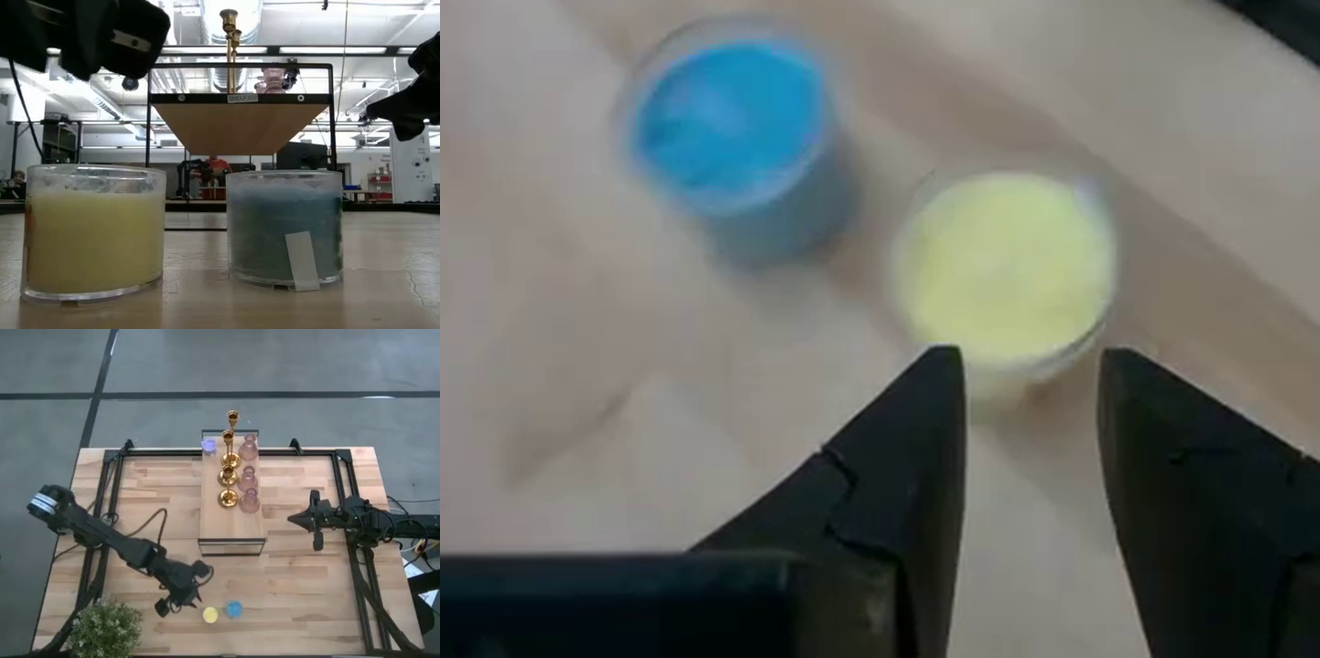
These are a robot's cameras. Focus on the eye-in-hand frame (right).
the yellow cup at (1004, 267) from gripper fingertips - 7.5cm
